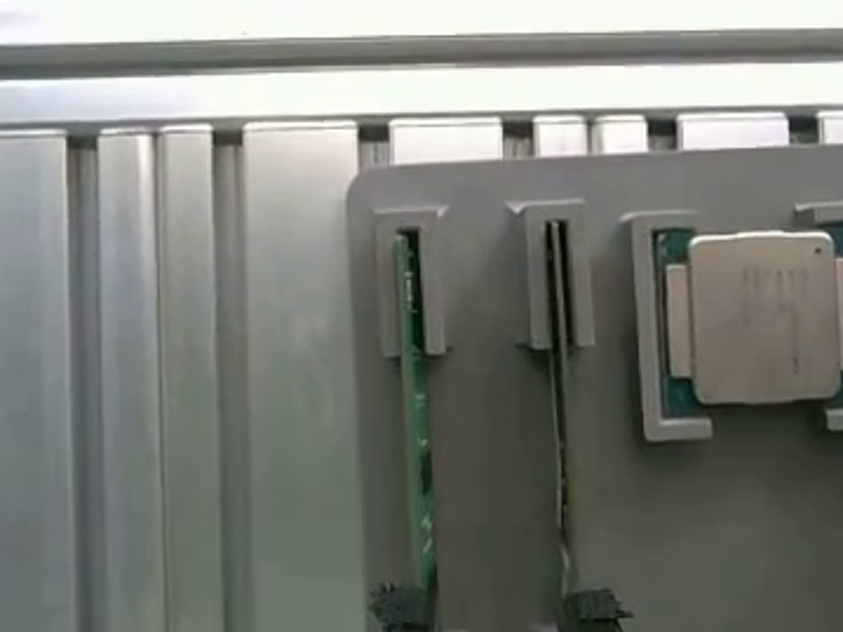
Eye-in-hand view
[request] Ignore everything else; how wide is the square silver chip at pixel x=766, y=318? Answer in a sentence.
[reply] The square silver chip at pixel x=766, y=318 measures 3.8 cm across.
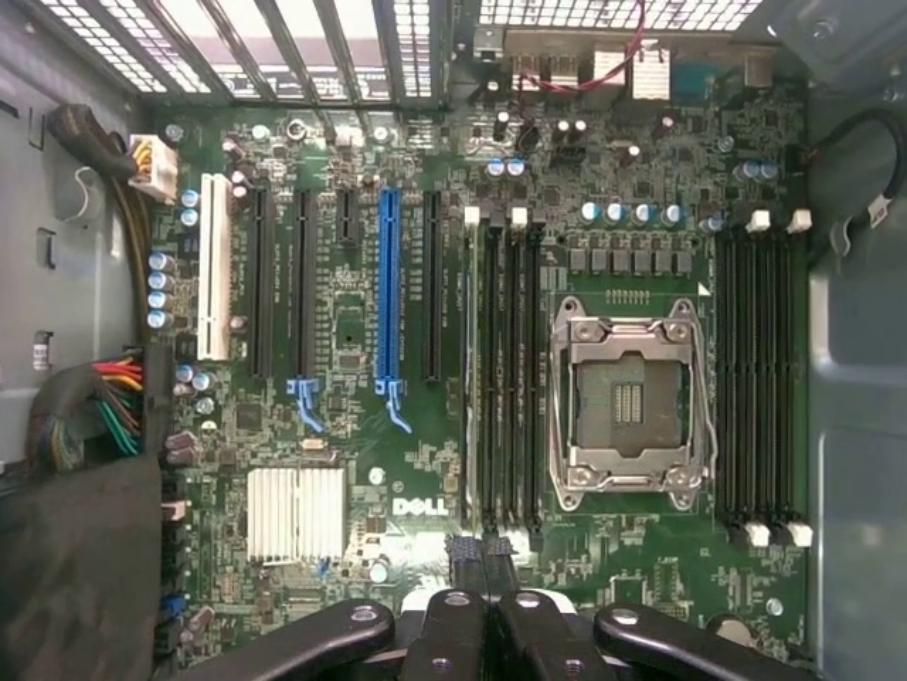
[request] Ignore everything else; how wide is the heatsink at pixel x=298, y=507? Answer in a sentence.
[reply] The heatsink at pixel x=298, y=507 measures 4.5 cm across.
